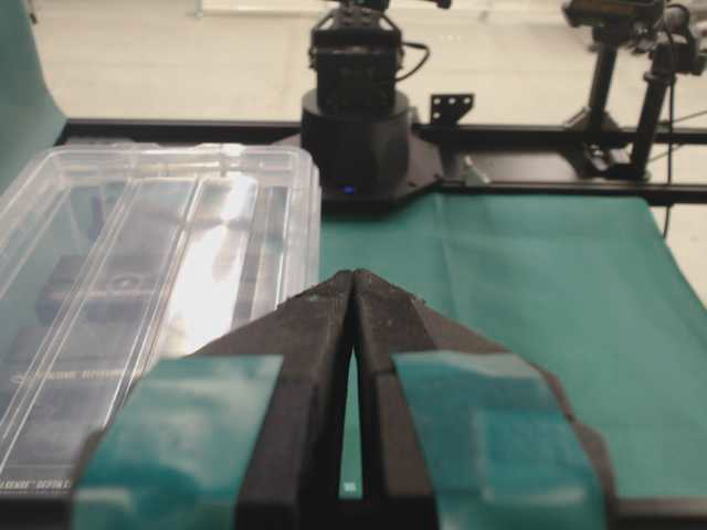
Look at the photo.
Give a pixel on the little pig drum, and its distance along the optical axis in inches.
Not visible.

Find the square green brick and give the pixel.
Not visible.

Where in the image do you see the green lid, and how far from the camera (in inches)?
No green lid visible.

